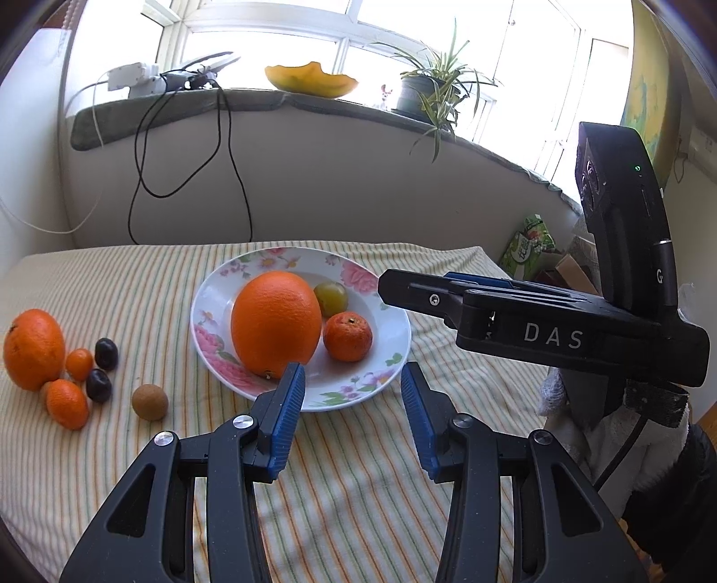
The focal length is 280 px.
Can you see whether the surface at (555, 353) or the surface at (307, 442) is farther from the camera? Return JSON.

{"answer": "surface at (307, 442)"}

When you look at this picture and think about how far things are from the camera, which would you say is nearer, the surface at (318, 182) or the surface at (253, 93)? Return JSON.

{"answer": "surface at (253, 93)"}

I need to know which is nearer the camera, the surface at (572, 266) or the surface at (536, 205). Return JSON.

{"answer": "surface at (572, 266)"}

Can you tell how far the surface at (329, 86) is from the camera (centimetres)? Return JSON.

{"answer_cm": 37.9}

